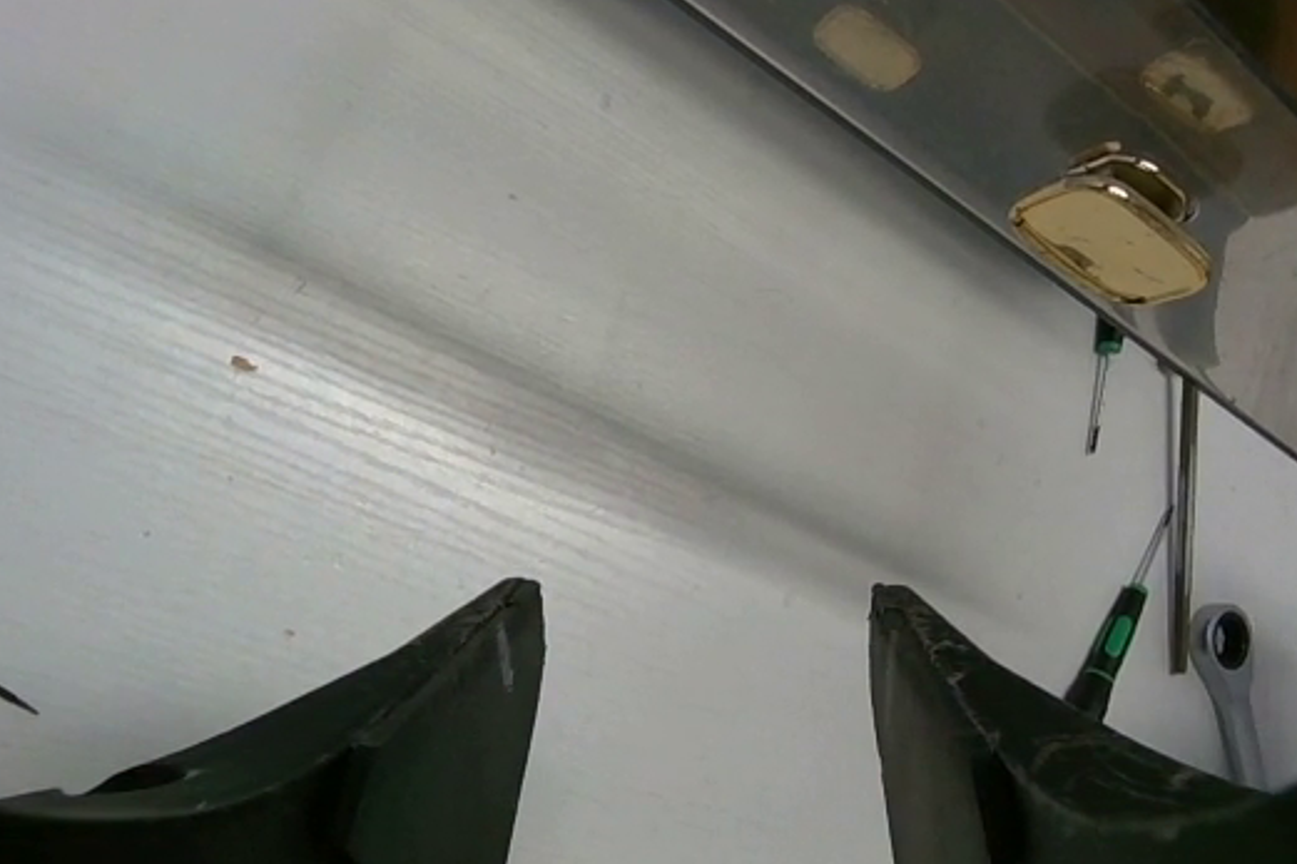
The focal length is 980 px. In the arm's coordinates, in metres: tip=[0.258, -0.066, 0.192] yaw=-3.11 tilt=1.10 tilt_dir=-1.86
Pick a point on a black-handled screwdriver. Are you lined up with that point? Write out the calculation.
Black-handled screwdriver: at (1091, 685)
Spot straight below the gripper: (419, 610)
Gap right in the picture ≈ 0.288 m
Gap up in the picture ≈ -0.032 m
Picture right, in the arm's axes = (cos(yaw), sin(yaw)) = (cos(-3.11), sin(-3.11)) = (-1.000, -0.032)
Picture up, in the arm's axes = (-sin(yaw), cos(yaw)) = (0.032, -1.000)
Move = gap right × picture right + gap up × picture up = 0.288 × (-1.000, -0.032) + (-0.032) × (0.032, -1.000) = (-0.289, 0.023) m
New position = tip + move = (0.258, -0.066) + (-0.289, 0.023) = (-0.031, -0.043) m
Distance to move = √((-0.289)² + 0.023²) = 0.290 m
Lined up (within 0.02 m)? 0.290 ≥ 0.02, so no
